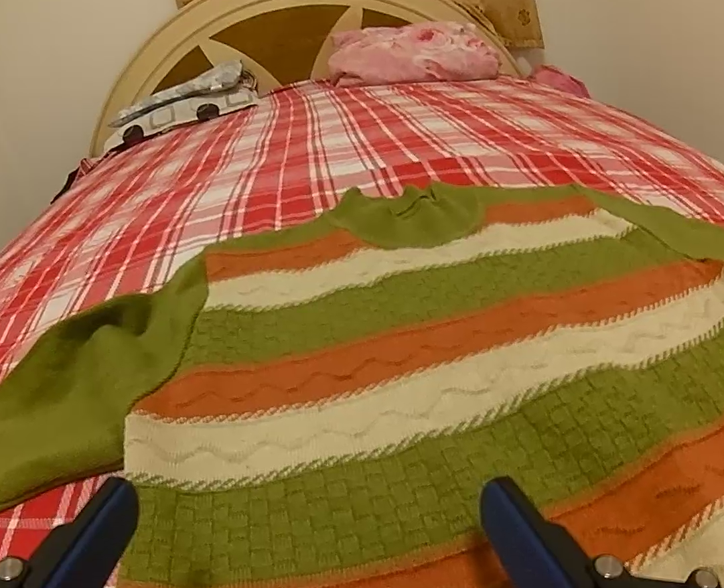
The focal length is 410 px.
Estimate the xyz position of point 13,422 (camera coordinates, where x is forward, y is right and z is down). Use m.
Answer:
(0.202, -0.243, 0.080)

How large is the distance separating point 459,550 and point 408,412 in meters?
0.07

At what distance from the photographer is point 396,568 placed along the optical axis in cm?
11.9

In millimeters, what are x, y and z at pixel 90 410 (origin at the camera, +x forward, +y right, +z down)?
(200, -162, 65)

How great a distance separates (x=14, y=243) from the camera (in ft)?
2.15

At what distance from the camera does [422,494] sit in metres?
0.14

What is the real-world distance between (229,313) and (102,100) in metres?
1.79

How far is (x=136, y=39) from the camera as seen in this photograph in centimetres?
131.5

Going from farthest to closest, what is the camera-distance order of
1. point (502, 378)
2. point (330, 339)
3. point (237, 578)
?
point (330, 339) → point (502, 378) → point (237, 578)

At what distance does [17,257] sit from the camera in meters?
0.54

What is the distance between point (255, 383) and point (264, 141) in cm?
62.0

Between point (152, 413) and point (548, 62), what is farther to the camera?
point (548, 62)

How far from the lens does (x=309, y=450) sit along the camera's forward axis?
0.550 feet

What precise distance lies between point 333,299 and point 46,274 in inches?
16.74

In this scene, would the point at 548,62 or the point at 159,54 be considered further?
the point at 548,62

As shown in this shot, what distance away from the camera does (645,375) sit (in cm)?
16.7

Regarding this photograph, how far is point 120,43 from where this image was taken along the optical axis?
1.31 meters

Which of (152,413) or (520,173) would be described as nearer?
(152,413)

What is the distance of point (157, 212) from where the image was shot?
0.49 meters

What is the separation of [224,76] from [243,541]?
1.46 m

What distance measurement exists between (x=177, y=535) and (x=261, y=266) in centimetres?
20.6

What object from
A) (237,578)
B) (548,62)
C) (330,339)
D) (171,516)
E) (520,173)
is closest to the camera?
(237,578)

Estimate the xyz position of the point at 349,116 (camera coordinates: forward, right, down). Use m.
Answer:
(0.792, -0.016, -0.367)
